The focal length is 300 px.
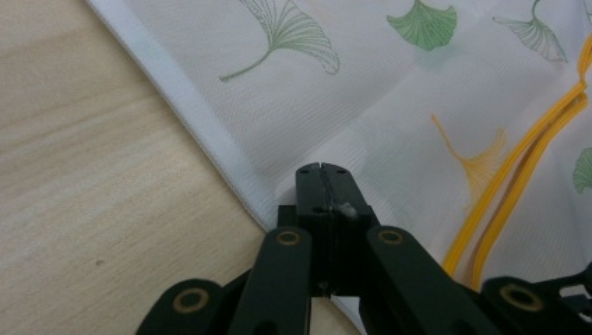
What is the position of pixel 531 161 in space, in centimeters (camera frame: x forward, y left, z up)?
(17.4, -13.6, 0.4)

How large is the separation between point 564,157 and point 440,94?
97 mm

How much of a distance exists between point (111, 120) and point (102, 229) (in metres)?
0.034

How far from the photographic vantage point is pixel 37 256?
78mm

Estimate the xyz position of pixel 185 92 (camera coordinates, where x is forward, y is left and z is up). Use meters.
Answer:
(0.106, 0.039, 0.026)

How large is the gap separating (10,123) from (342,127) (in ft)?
0.362

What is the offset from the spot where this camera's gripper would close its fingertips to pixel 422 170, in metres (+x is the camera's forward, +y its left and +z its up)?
(0.027, -0.049, 0.006)

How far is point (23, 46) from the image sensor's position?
0.091 metres

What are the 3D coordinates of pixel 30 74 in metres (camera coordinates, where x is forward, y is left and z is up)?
(0.089, 0.079, 0.028)

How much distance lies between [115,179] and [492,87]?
204mm

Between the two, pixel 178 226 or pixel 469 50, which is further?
pixel 469 50

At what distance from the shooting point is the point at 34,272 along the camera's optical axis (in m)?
0.077

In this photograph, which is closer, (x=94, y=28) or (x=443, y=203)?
(x=94, y=28)

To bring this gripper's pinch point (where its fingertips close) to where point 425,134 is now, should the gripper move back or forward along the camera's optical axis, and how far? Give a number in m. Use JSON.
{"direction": "forward", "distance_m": 0.035}

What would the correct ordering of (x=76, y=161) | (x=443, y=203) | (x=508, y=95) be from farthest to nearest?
(x=508, y=95) > (x=443, y=203) > (x=76, y=161)

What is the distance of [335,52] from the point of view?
143mm

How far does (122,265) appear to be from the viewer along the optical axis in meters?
0.085

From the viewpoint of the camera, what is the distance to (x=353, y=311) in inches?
3.68

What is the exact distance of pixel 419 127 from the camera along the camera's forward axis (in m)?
0.148

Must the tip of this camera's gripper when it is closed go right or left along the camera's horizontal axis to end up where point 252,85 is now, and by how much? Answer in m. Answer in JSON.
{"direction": "left", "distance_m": 0.027}

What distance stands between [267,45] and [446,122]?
99mm

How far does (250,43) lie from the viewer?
0.124 m

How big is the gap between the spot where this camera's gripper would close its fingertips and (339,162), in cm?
1.7

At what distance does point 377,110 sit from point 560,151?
0.135 meters

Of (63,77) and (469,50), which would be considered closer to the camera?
(63,77)

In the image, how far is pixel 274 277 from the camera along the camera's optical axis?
0.054 m

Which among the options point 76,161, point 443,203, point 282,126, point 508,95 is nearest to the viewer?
point 76,161
